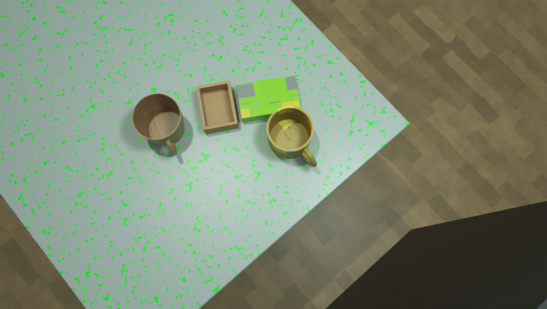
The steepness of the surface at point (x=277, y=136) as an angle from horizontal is 0 degrees.
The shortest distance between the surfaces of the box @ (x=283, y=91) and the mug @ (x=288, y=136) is 0.2 in.
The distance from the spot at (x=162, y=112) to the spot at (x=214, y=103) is 4.6 in.
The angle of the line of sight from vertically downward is 12 degrees.
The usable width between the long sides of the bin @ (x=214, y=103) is 2.4 in.
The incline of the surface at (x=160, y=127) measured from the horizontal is 0 degrees.
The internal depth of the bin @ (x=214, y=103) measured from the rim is 1.2 in.
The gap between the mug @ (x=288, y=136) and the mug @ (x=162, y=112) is 6.9 in.
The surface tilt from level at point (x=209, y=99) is 0 degrees.
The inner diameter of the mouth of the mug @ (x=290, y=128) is 3.5 in.
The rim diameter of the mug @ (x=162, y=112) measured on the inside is 3.8 in.
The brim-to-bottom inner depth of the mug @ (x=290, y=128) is 3.1 in.
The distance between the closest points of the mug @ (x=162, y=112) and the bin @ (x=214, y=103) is 1.5 in.
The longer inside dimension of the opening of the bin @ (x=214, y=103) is 3.5 in.
